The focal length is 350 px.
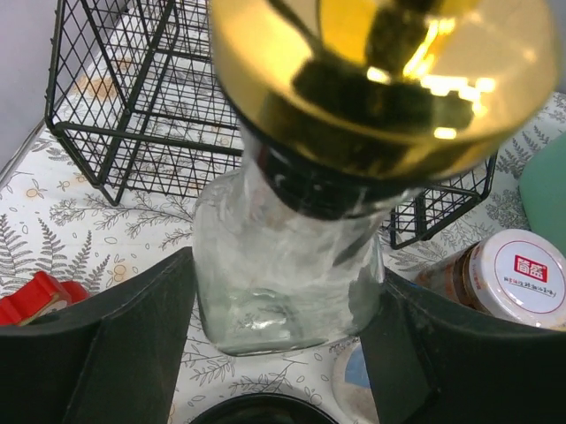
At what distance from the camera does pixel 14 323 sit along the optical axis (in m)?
0.190

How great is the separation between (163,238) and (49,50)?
0.238 meters

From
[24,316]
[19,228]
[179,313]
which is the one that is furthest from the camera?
[19,228]

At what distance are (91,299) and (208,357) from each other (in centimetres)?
18.7

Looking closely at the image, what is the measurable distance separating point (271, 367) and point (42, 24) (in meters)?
0.378

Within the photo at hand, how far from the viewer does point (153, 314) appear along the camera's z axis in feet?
0.314

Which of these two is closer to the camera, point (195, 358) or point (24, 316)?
point (24, 316)

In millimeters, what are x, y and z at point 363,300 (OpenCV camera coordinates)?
(27, 26, 106)

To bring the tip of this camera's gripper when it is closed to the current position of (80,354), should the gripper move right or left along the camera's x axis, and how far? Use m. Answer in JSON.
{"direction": "left", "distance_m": 0.033}

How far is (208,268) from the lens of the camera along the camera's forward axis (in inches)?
4.38

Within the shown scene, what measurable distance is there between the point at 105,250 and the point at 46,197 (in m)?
0.073

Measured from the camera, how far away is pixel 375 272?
104 mm

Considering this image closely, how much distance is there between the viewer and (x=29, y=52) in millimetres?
328

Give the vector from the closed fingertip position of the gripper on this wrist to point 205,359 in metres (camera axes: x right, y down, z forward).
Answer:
(-0.051, 0.088, 0.106)

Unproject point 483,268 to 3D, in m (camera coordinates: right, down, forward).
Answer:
(0.123, 0.032, 0.204)

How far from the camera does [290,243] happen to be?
8.8cm

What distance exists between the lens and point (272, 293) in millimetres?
107

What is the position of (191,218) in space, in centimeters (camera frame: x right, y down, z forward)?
(-7.3, 0.3, 29.8)

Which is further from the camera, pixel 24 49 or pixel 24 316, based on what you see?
pixel 24 49

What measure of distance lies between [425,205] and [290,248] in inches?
8.89

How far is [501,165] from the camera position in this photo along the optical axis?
35.7cm

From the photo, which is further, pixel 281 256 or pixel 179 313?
pixel 179 313

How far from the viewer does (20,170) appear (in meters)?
0.300

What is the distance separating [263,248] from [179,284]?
1.65 inches

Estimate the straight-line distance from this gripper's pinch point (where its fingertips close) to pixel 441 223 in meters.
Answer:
0.148

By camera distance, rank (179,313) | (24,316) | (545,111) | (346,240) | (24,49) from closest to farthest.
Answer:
1. (346,240)
2. (179,313)
3. (24,316)
4. (24,49)
5. (545,111)

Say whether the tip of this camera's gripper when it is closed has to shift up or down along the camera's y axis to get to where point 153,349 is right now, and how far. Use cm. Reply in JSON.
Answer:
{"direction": "down", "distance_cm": 1.9}
